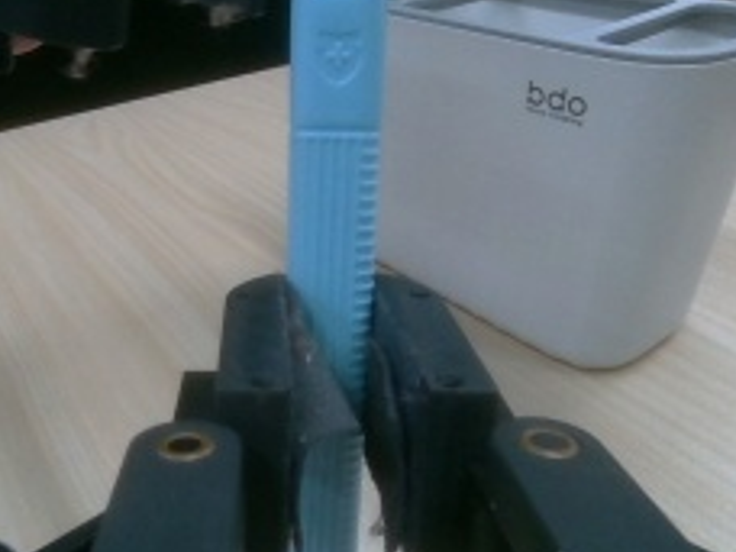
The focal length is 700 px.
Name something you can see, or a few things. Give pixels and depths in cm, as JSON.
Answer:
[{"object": "toothbrush", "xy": [340, 224], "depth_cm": 8.2}]

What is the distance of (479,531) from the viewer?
0.075 metres

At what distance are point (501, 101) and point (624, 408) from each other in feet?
0.361

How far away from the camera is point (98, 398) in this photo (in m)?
0.239

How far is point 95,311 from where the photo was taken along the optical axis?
283 millimetres

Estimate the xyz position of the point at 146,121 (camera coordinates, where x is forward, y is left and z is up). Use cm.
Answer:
(46.7, 15.2, 10.7)

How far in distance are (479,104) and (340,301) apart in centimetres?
17.2

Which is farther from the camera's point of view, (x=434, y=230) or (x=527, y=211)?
(x=434, y=230)

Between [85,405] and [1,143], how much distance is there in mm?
275

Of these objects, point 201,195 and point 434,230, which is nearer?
point 434,230

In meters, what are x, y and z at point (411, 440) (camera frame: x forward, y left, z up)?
(0.076, -0.004, -0.018)

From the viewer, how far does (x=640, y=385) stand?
25.9 cm

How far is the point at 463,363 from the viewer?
80 mm

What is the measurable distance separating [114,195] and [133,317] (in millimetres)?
120

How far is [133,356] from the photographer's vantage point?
0.259m

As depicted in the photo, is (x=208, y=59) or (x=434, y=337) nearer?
(x=434, y=337)

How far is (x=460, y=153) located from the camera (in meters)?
0.258

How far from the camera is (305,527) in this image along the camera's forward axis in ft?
0.305
